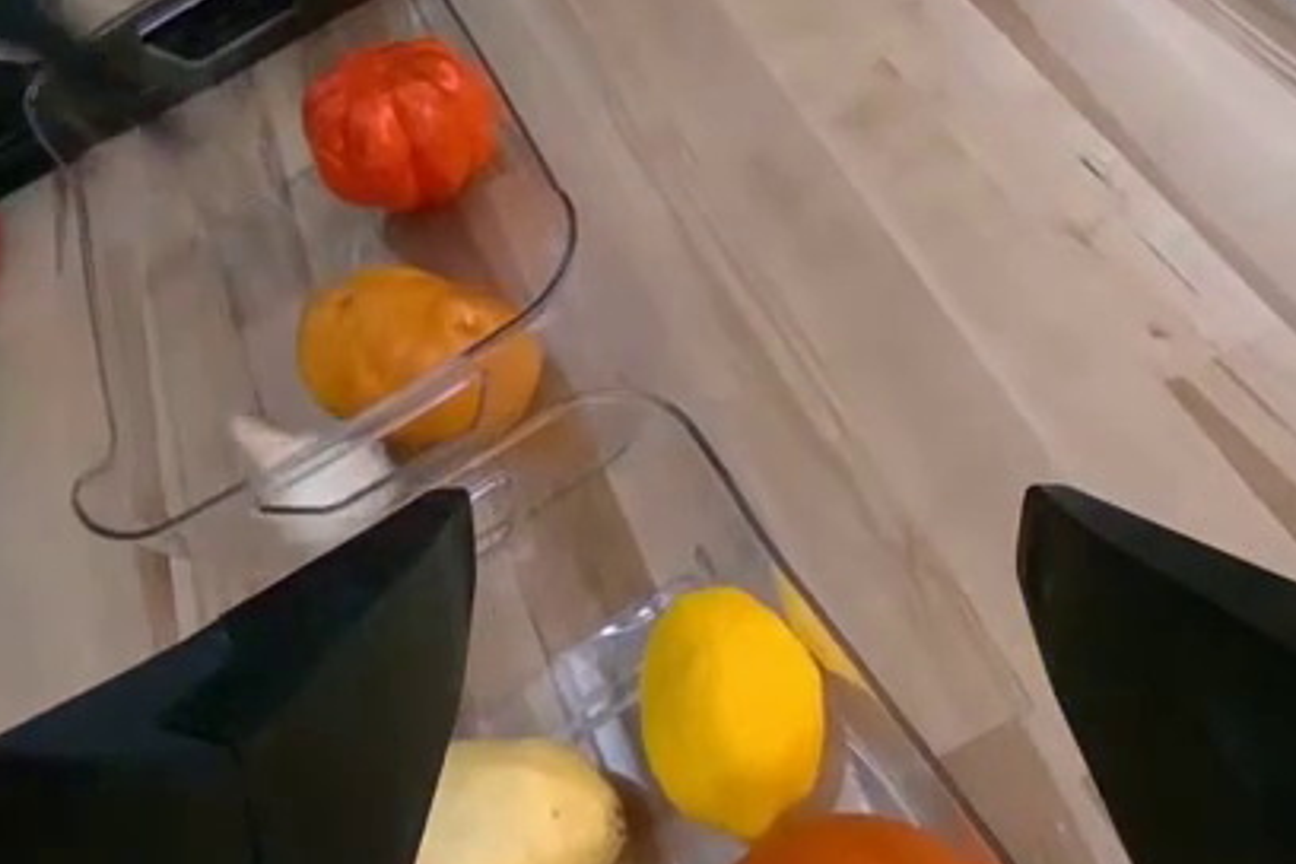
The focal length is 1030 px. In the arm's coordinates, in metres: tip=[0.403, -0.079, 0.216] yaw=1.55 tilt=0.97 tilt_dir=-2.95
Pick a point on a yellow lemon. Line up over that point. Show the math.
Yellow lemon: at (729, 671)
Spot straight below the gripper: (936, 841)
Gap right in the picture ≈ -0.046 m
Gap up in the picture ≈ 0.038 m
Picture right, in the arm's axes = (cos(yaw), sin(yaw)) = (cos(1.55), sin(1.55)) = (0.021, 1.000)
Picture up, in the arm's axes = (-sin(yaw), cos(yaw)) = (-1.000, 0.021)
Move = gap right * picture right + gap up * picture up = -0.046 * (0.021, 1.000) + 0.038 * (-1.000, 0.021) = (-0.039, -0.045) m
New position = tip + move = (0.403, -0.079) + (-0.039, -0.045) = (0.364, -0.124) m
Distance to move = sqrt((-0.039)^2 + (-0.045)^2) = 0.060 m
Already lined up (within 0.02 m)? 0.060 >= 0.02, so no
